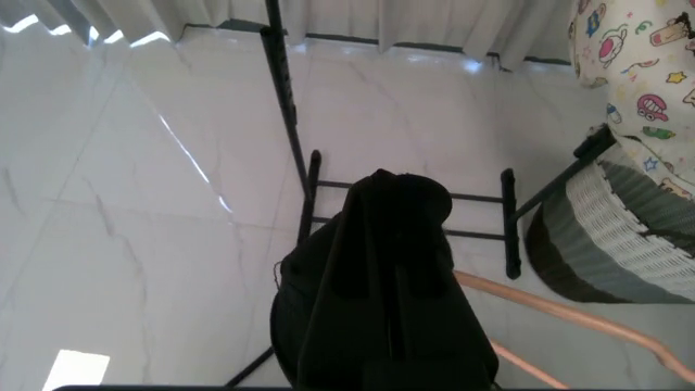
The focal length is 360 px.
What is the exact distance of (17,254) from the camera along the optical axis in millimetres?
1198

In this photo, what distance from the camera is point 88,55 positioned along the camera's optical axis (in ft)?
5.10

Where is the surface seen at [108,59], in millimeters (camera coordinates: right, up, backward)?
(-1059, 614, -1554)

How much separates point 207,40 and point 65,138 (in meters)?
0.72

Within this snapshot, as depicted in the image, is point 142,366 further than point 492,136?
No

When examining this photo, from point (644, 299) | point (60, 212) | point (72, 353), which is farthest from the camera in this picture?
point (60, 212)

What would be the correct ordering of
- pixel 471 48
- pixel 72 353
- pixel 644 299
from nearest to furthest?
pixel 644 299
pixel 72 353
pixel 471 48

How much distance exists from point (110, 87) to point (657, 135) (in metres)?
1.82

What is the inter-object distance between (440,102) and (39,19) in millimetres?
1784

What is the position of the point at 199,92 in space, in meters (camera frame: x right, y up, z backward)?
(-0.624, 0.444, -1.496)

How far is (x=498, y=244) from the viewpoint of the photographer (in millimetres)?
1248

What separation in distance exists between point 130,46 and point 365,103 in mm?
1100

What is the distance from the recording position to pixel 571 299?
1.14 metres

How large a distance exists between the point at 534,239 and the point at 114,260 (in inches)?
55.99

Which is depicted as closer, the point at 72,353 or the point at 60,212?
the point at 72,353

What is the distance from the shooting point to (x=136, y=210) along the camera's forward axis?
127.7cm

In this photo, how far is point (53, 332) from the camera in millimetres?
1092

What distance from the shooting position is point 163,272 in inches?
46.87

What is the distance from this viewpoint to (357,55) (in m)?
1.59

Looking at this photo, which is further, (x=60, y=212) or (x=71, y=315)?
(x=60, y=212)

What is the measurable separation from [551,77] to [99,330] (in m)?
1.98

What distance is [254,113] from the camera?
1.46m

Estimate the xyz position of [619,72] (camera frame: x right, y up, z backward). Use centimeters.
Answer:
(48.4, 22.2, -62.2)
